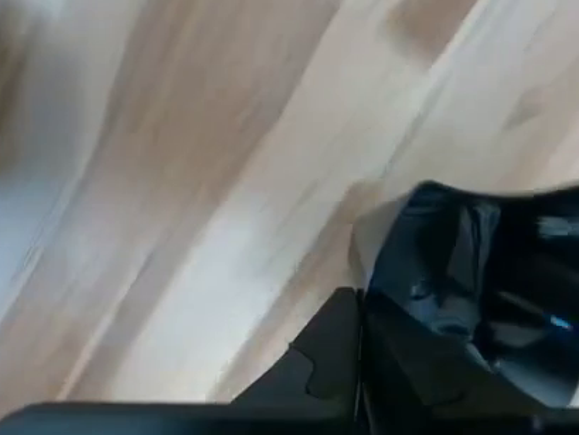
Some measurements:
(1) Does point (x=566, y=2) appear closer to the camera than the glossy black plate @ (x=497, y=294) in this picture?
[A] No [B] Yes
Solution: A
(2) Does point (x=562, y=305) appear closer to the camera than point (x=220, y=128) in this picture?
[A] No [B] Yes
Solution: B
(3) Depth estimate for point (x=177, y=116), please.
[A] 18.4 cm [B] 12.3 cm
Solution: B
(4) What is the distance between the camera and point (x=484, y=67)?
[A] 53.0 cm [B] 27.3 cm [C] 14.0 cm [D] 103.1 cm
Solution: C
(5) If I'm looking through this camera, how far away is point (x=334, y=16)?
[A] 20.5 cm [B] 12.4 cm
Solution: B
